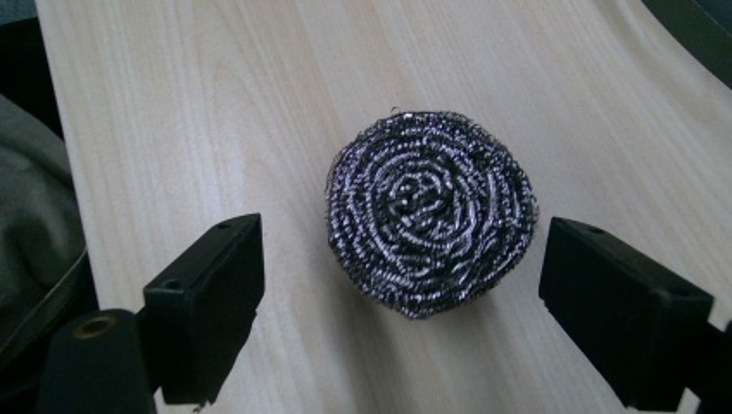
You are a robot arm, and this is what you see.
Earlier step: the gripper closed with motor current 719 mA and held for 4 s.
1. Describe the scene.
A round, coiled metal scrubber sits on a pale wood-grain tabletop. Two black gripper fingers reach in from the lower left and lower right, on either side of it. Some dark fabric is visible past the table's left edge.
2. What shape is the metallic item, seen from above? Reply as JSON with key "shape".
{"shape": "round"}
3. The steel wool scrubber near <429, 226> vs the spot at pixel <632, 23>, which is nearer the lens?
the steel wool scrubber near <429, 226>
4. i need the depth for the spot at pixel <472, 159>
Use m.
0.105 m
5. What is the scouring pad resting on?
A light wood-grain surface
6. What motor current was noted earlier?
The motor current noted earlier was 719 mA.
